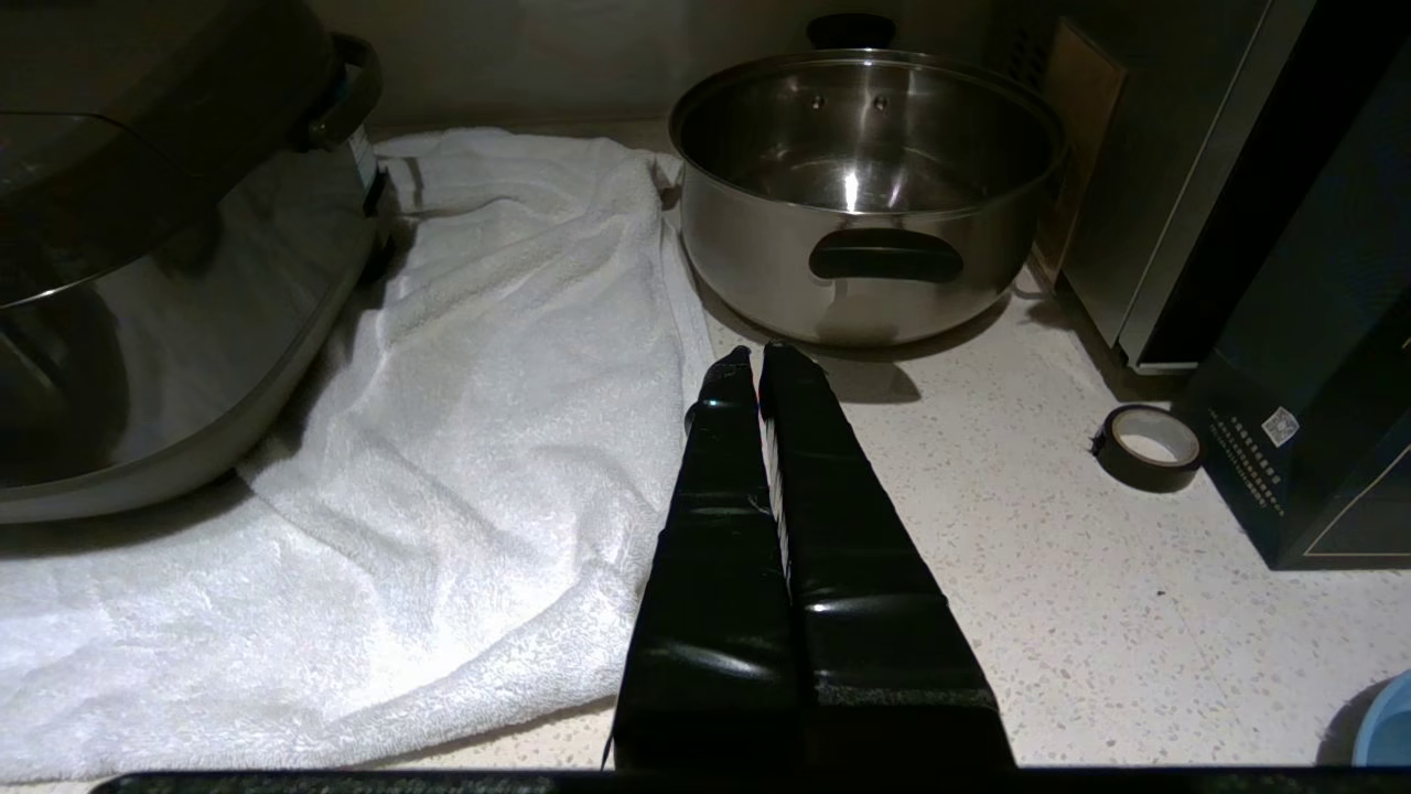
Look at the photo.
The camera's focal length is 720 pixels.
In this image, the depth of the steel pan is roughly 559 mm.
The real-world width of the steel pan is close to 213 mm.
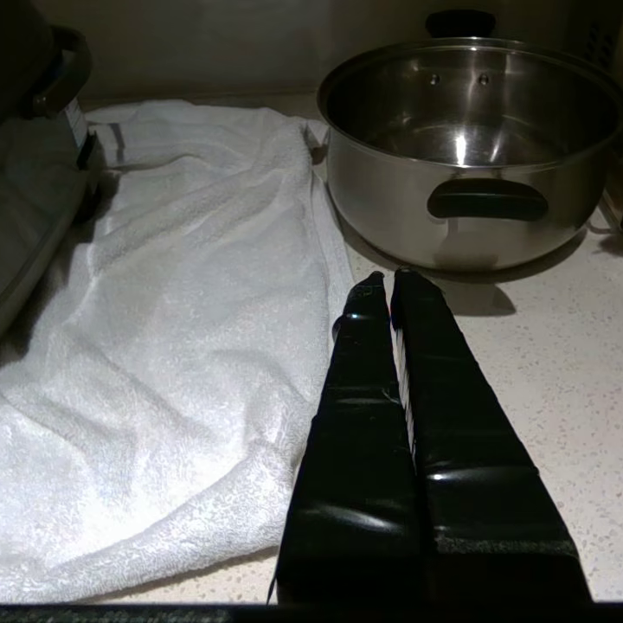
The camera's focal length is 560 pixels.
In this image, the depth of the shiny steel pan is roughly 556 mm.
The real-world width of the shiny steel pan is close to 213 mm.
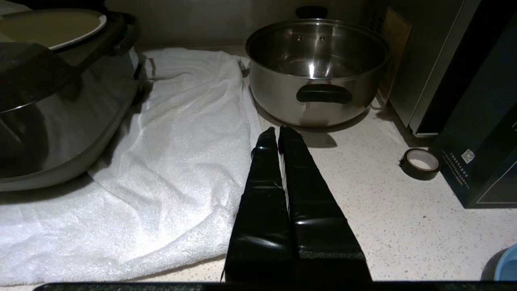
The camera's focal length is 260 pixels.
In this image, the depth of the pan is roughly 562 mm.
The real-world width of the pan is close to 212 mm.
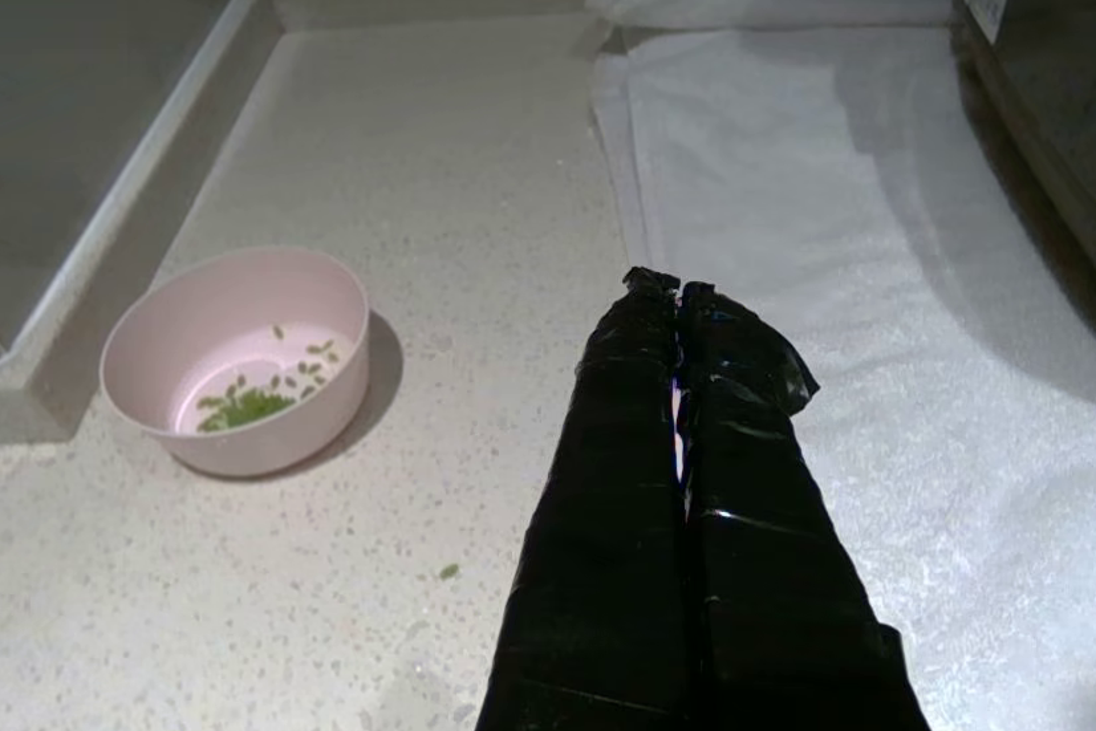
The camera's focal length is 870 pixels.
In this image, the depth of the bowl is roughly 430 mm.
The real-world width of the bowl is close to 116 mm.
